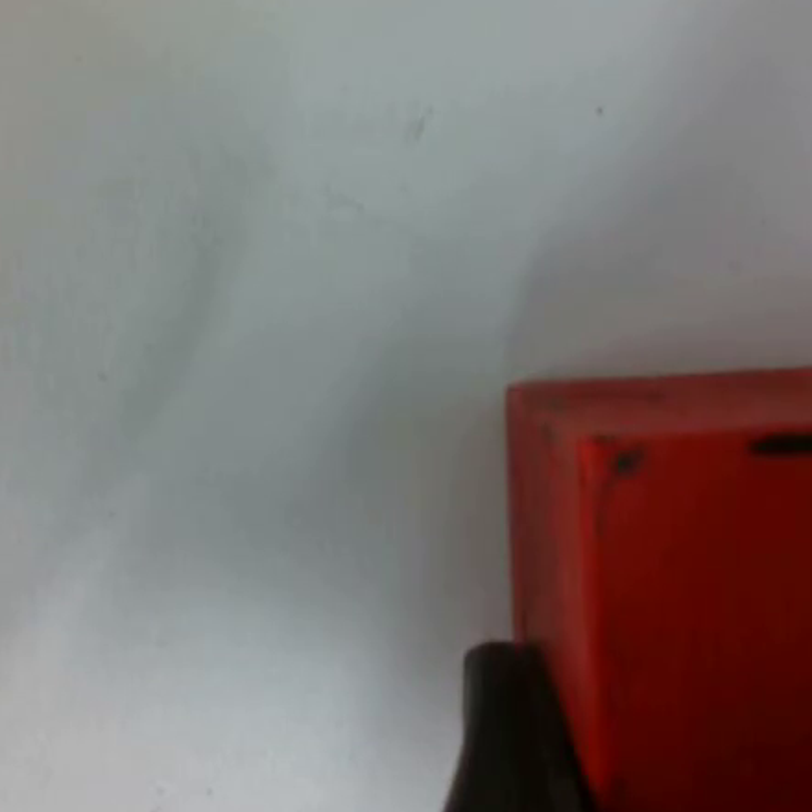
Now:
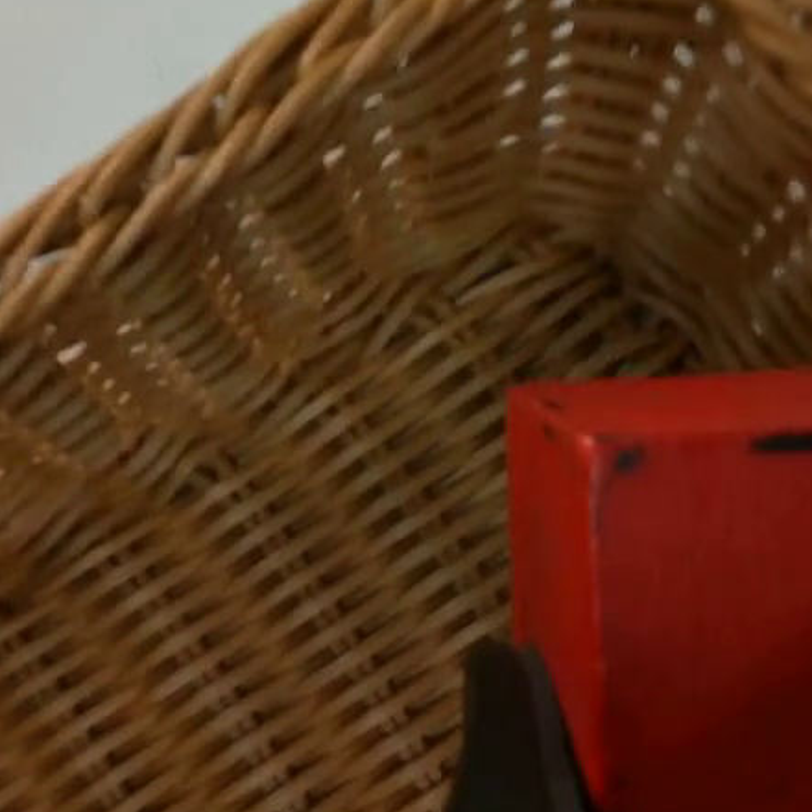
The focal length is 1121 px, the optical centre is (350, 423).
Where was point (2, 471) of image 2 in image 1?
out of view
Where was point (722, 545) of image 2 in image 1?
moved
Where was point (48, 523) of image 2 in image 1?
out of view
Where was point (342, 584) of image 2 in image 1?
out of view
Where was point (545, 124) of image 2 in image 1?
out of view
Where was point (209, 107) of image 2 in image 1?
out of view
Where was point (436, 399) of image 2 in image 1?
out of view
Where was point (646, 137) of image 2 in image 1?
out of view
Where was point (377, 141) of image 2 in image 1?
out of view
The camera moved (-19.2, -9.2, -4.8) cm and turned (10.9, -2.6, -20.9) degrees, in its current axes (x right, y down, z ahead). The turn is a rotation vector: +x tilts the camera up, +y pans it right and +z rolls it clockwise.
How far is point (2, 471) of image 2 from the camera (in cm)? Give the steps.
Match in image 1: out of view, so can't triangulate
Estimated depth ≈ 18.5 cm
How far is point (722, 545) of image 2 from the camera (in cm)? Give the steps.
Match in image 1: it moved, so can't triangulate
Estimated depth ≈ 9.0 cm
